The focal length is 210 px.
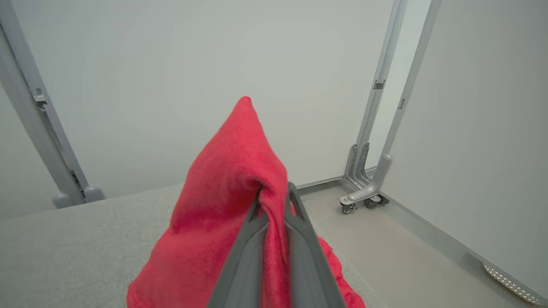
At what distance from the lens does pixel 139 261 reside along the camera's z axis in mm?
244
